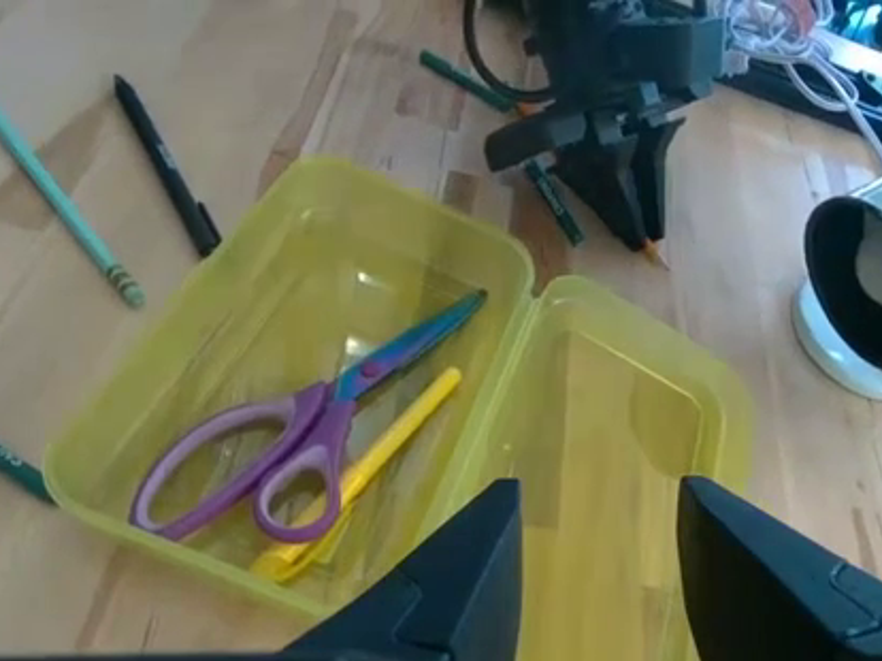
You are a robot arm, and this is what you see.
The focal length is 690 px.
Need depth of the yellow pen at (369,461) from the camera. 0.311m
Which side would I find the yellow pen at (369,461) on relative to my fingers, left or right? left
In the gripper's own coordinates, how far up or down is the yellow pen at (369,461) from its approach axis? down 0.086m
